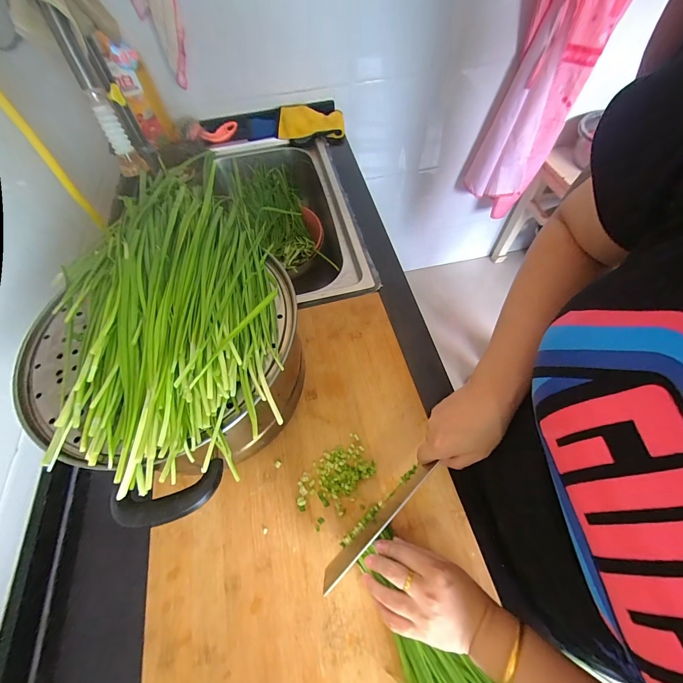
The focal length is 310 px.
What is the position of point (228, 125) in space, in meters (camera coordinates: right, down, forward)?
(-0.316, -0.604, 0.878)

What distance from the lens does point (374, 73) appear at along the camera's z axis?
3.228ft

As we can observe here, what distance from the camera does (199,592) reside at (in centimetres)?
35.9

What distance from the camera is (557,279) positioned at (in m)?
0.295

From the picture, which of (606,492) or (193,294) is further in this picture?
(193,294)

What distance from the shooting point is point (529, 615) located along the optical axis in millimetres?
344

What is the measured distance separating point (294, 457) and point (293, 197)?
0.674 metres

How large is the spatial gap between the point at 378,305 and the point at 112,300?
1.272ft

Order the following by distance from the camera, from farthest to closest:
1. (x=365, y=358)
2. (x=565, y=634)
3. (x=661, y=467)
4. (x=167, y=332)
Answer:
(x=365, y=358)
(x=565, y=634)
(x=167, y=332)
(x=661, y=467)

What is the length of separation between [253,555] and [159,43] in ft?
3.369

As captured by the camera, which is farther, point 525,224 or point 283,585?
point 525,224

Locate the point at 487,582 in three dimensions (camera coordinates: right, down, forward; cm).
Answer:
(16.3, 26.8, 34.9)

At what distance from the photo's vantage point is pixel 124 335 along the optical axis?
291mm

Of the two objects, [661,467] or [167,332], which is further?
[167,332]

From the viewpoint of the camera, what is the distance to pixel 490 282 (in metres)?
1.530

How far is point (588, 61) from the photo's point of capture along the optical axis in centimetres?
93.9

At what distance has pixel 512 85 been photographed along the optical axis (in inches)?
37.74

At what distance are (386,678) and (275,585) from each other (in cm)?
14.3

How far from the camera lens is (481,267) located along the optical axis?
158.0cm

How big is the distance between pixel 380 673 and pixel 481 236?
1.557 m

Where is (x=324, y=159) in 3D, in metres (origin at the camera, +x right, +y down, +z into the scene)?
(-0.042, -0.449, 0.775)

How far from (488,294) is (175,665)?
5.224 feet

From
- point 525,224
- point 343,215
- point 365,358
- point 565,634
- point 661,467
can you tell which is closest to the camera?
point 661,467
